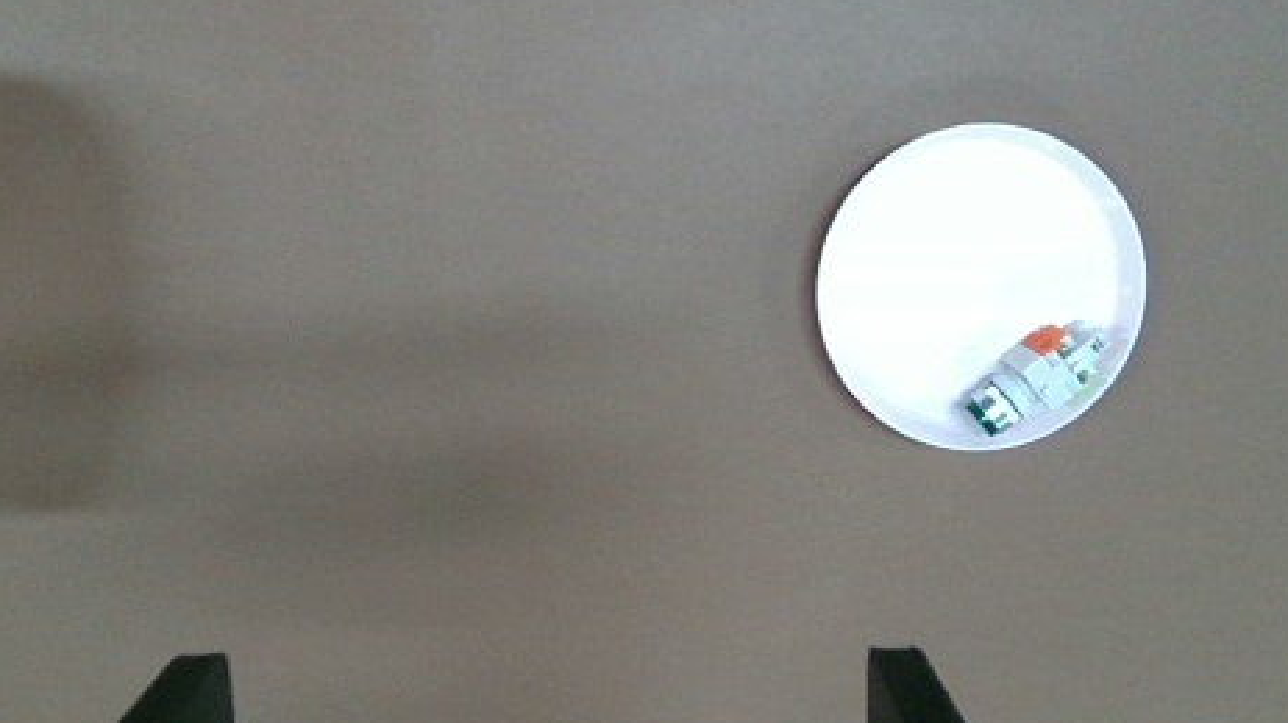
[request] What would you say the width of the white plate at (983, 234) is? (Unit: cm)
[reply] 18.3
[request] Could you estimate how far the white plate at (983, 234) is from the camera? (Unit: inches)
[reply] 24.0
